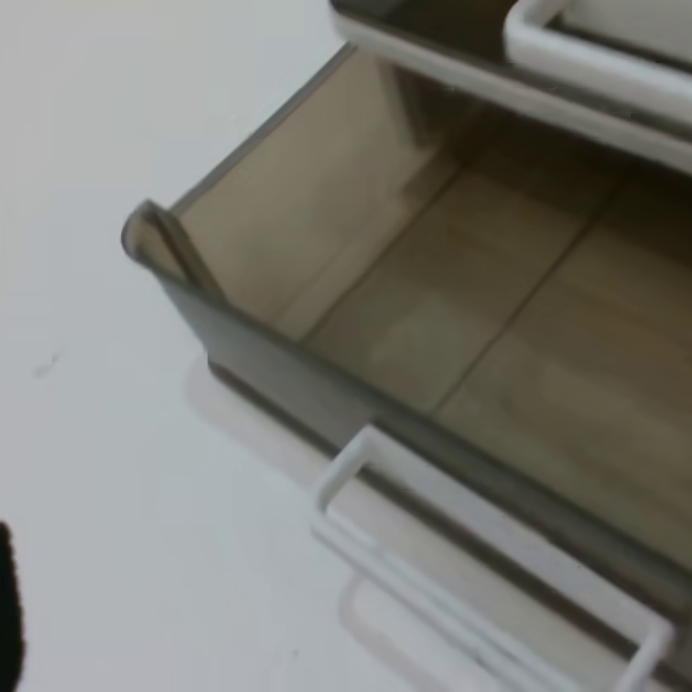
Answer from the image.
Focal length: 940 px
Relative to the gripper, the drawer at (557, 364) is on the right.
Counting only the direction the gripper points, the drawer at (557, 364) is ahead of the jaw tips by 23 centimeters.
